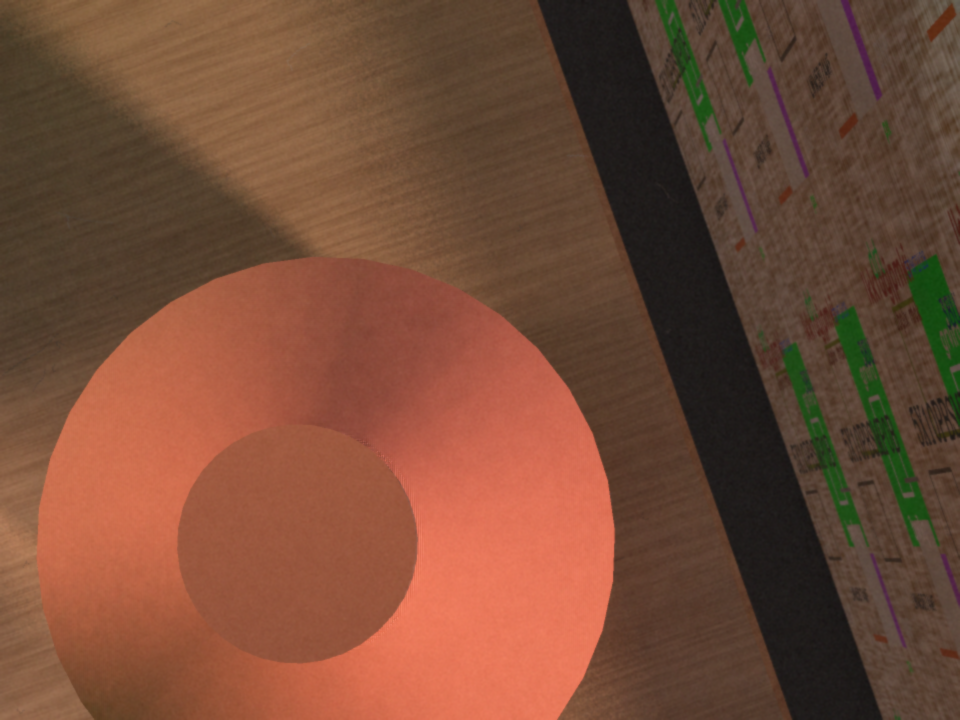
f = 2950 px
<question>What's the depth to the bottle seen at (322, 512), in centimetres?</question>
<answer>37.1</answer>
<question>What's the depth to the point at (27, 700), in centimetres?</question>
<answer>67.8</answer>
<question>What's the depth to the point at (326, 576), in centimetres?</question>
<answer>37.0</answer>
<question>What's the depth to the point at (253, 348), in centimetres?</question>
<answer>42.4</answer>
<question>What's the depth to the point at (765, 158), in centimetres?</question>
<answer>112.7</answer>
